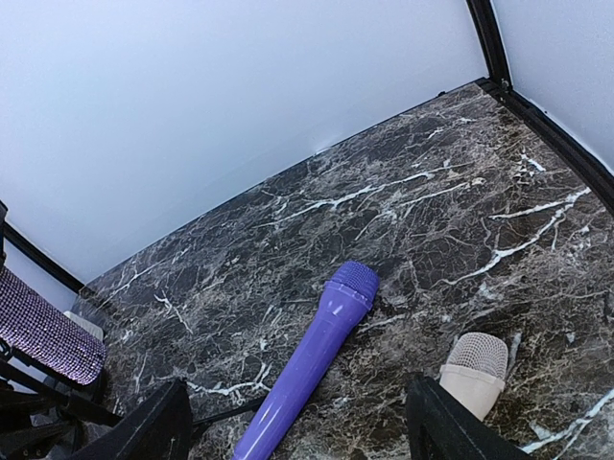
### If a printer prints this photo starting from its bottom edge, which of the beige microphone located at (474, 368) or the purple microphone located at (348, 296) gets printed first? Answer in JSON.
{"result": "the beige microphone"}

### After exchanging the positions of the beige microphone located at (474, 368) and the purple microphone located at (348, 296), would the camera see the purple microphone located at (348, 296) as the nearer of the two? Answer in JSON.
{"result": "yes"}

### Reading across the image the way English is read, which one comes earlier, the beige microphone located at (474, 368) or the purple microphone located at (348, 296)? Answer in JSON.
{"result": "the purple microphone"}

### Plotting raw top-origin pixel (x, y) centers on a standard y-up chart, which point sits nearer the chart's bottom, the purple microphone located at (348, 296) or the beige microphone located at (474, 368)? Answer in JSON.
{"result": "the purple microphone"}

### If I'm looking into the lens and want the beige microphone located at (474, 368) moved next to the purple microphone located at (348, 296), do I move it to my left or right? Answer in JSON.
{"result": "right"}

